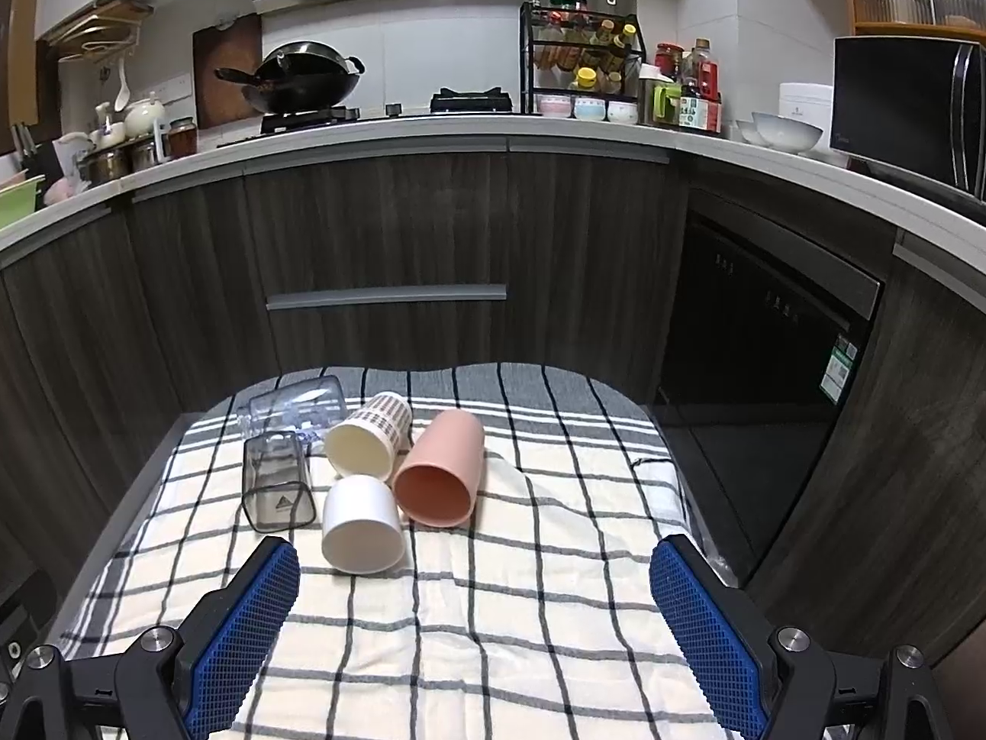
Query: From the camera's view, the space between the white cup located at (362, 535) and the dishwasher lies on which side of the white cup located at (362, 535), left or right?
A. right
B. left
Result: A.
Query: If the gripper always grabs whichever remaining object is closest to the camera, would it grab the white cup located at (362, 535) earlier than the dishwasher?
A. no
B. yes
Result: B.
Query: If you push the dishwasher toward the centre of the photo, on which side of it are you, right or left?
A. left
B. right
Result: B.
Query: If the gripper always grabs whichever remaining object is closest to the camera, would it grab the dishwasher later than the white cup located at (362, 535)?
A. no
B. yes
Result: B.
